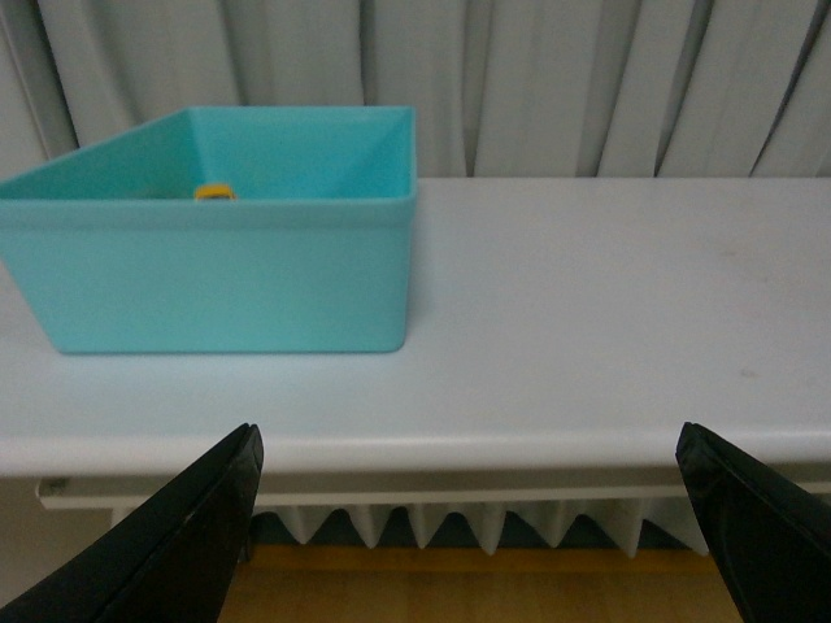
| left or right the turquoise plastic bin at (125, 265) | left |
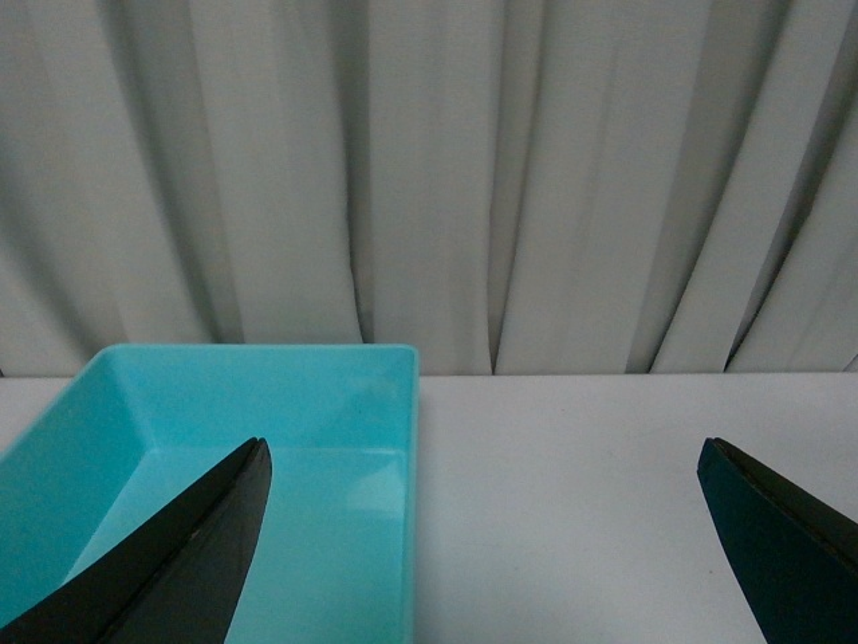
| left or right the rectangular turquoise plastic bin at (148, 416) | left |
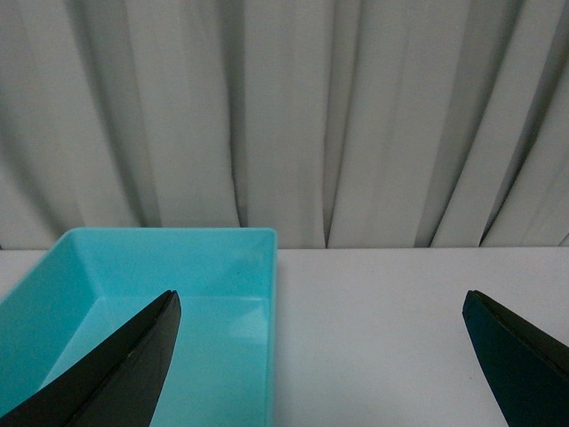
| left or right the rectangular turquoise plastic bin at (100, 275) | left |
